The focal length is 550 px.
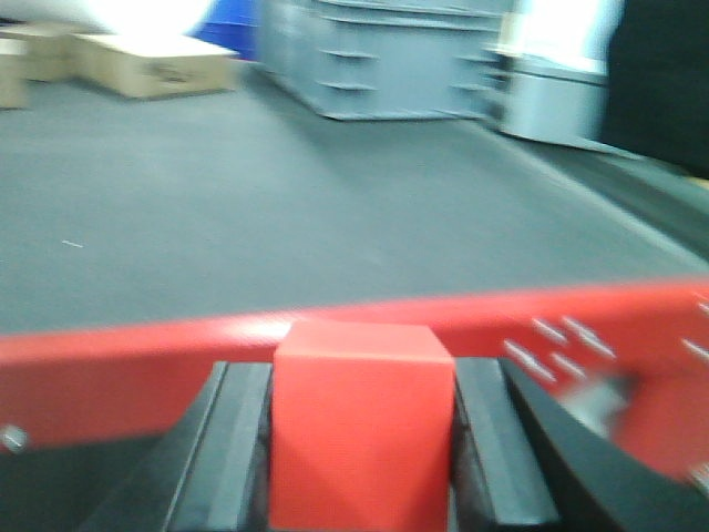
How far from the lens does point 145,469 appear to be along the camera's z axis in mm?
76

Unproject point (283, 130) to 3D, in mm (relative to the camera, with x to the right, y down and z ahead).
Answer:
(-139, -228, 1068)

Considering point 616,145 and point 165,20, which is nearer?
point 616,145

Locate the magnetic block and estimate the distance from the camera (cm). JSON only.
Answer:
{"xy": [362, 421], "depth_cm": 9.6}

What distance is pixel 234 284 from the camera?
584mm

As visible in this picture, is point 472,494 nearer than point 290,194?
Yes

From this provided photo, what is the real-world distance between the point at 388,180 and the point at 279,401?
2.665ft

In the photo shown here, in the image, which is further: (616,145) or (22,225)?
(616,145)

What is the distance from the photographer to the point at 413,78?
1163 mm

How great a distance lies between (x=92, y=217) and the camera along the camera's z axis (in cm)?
67.5

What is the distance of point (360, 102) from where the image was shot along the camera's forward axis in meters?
1.15

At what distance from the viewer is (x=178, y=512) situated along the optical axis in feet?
0.23

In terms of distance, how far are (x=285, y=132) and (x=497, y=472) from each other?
40.02 inches

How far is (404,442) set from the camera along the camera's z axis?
0.10 meters

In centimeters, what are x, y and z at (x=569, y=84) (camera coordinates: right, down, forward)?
(43.7, -33.0, 112.2)

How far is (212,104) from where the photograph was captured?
116.0 cm

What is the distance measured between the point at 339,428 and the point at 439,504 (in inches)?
1.35

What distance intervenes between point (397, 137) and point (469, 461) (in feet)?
3.45

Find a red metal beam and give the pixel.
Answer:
(134,359)
